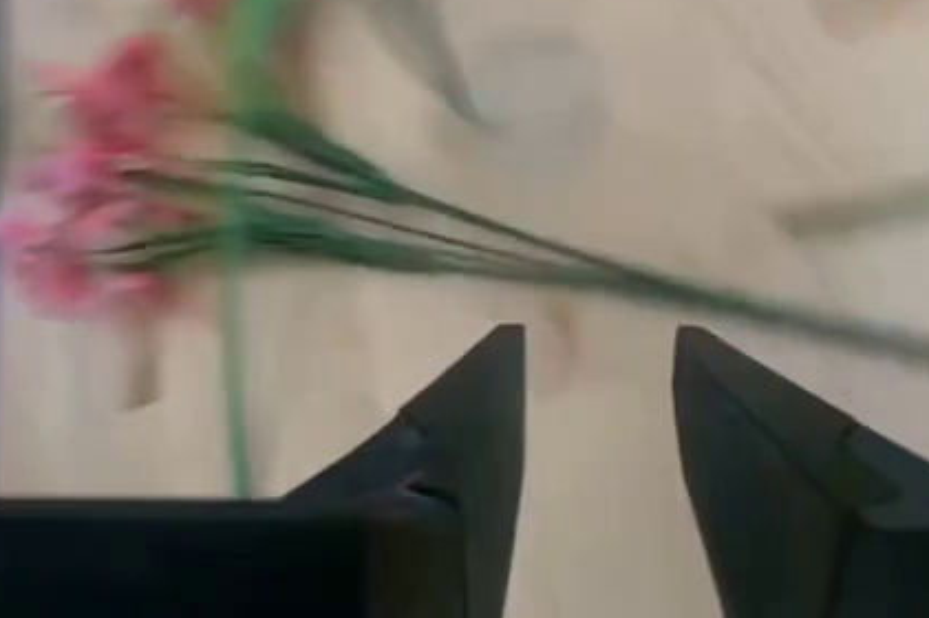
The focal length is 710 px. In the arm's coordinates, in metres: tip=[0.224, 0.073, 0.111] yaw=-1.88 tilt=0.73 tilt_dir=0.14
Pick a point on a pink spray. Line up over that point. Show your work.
Pink spray: at (95, 201)
Going straight down, the gripper lands at: (716, 393)
Error right in the picture ≈ -0.248 m
Error up in the picture ≈ 0.082 m
Picture right, in the arm's axes = (cos(yaw), sin(yaw)) = (cos(-1.88), sin(-1.88)) = (-0.304, -0.953)
Picture up, in the arm's axes = (-sin(yaw), cos(yaw)) = (0.953, -0.304)
Move = error right × picture right + error up × picture up = -0.248 × (-0.304, -0.953) + 0.082 × (0.953, -0.304) = (0.154, 0.211) m
New position = tip + move = (0.224, 0.073) + (0.154, 0.211) = (0.378, 0.284) m
Length of the move = √(0.154² + 0.211²) = 0.261 m
Lined up before the move (within 0.02 m)? 0.261 ≥ 0.02, so no
